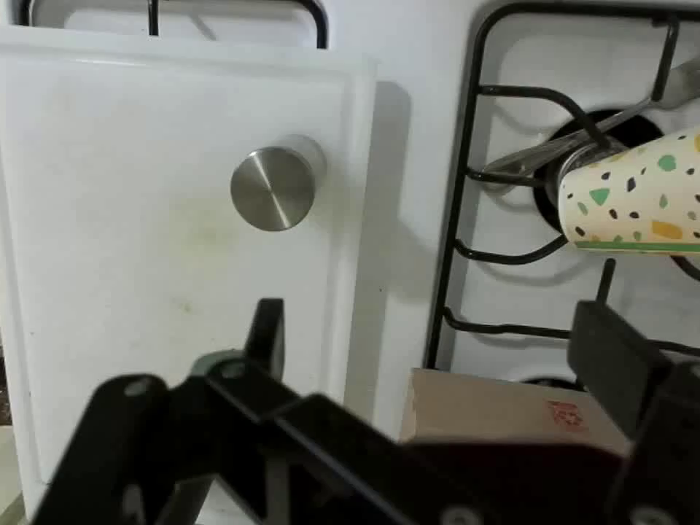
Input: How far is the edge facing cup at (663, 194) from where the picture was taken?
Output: 31.7 centimeters.
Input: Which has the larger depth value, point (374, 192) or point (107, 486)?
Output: Point (374, 192).
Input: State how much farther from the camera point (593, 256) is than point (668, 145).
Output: 11.5 centimeters.
